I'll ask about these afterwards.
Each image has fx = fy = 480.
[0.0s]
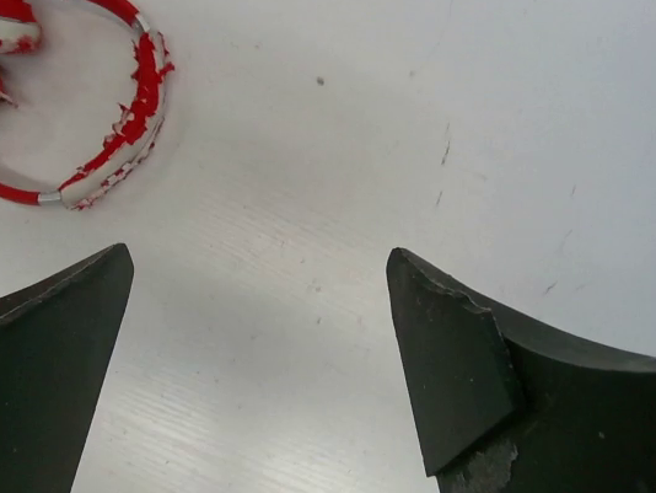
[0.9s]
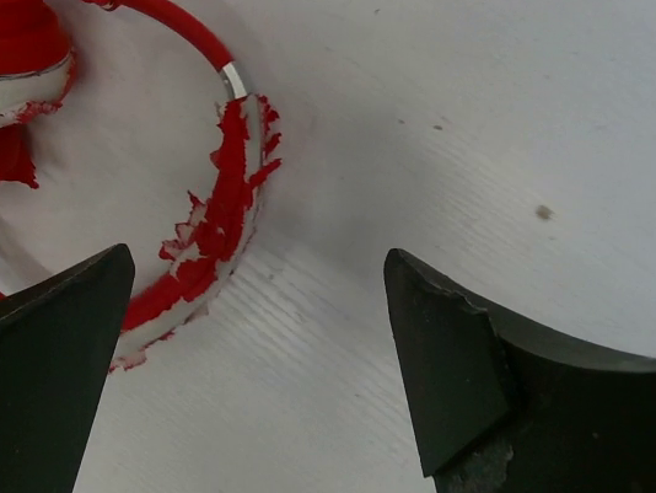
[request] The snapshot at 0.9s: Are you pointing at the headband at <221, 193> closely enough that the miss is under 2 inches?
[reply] yes
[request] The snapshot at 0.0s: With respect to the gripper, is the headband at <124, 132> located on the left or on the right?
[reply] left
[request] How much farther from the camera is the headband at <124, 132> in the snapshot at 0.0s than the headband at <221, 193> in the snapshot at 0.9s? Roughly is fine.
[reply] 5 inches
